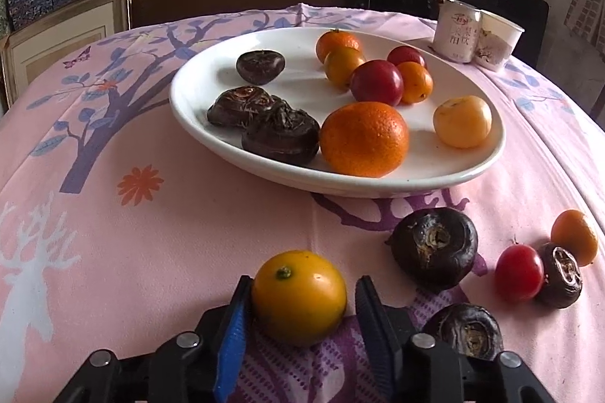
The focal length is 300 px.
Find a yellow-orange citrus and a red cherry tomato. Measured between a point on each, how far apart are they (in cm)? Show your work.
Yellow-orange citrus: pixel (298, 296), depth ≈ 9.8 cm
Red cherry tomato: pixel (518, 272), depth ≈ 11.7 cm
Difference across the image ≈ 10.8 cm
Depth difference = 11.7 - 9.8 = 1.9 cm
Straight-line distance = √(difference across the image² + depth difference²) = √(10.8² + 1.9²) = 11.0 cm
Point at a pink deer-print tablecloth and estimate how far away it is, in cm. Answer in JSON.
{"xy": [124, 279], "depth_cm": 12.7}
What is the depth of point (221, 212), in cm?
15.7
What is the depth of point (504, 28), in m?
0.29
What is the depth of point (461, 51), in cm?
33.6
